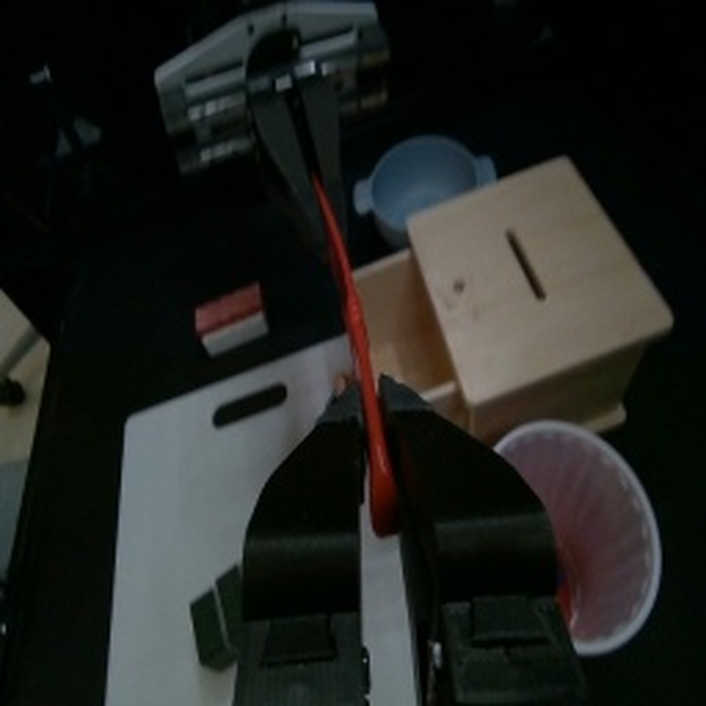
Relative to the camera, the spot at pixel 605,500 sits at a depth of 27.1 cm.
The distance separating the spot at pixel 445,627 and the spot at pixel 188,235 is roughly 59.1 cm.
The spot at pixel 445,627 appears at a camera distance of 7.2 cm.
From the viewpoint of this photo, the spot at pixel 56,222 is 60.6 cm away.
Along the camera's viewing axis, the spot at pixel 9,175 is 56.8 cm out.
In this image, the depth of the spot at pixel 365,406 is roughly 11.8 cm.
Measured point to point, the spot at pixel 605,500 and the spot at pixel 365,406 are 22.7 cm apart.
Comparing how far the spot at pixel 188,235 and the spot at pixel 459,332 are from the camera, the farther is the spot at pixel 188,235.
